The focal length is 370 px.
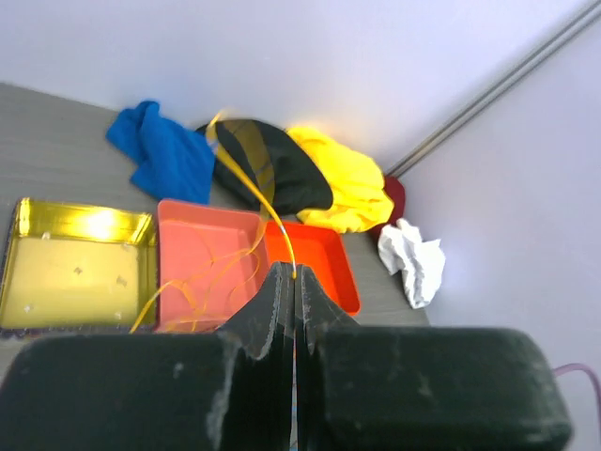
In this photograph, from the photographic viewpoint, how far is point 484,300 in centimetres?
82.9

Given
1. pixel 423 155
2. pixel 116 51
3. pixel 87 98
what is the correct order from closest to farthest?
1. pixel 116 51
2. pixel 87 98
3. pixel 423 155

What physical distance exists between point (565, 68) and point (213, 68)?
2.301 feet

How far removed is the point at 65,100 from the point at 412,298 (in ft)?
2.628

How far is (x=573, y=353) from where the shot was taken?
27.00 inches

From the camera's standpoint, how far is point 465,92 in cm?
84.6

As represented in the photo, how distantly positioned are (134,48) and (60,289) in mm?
385

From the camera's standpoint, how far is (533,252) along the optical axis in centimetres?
75.7

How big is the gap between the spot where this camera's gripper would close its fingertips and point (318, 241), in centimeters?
64.5

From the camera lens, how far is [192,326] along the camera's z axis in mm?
512

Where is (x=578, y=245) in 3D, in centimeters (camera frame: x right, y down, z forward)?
(52.9, 3.5, 69.4)

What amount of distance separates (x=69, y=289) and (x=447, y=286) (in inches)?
31.19

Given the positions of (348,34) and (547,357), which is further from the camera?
(547,357)

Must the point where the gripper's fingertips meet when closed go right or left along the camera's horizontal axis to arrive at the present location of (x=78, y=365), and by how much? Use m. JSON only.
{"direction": "left", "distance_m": 0.016}

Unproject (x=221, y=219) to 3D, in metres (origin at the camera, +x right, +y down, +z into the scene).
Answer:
(-0.140, -0.014, 0.646)

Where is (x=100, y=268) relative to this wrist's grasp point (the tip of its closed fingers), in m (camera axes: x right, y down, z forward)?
(-0.281, 0.039, 0.368)

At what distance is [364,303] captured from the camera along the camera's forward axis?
0.786 metres

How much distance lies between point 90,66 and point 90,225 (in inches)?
10.61

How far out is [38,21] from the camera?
518mm

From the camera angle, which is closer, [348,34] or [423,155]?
[348,34]

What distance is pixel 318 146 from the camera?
0.835m

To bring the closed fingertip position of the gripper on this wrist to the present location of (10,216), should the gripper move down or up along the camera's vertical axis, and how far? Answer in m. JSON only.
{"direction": "up", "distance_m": 0.033}

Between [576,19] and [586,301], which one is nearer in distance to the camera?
[586,301]

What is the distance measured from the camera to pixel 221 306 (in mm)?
596

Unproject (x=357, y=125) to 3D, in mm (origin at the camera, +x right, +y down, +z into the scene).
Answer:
(132, -240, 867)

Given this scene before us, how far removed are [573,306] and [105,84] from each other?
94.2 centimetres

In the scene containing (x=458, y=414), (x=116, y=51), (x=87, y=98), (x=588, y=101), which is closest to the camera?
(x=458, y=414)
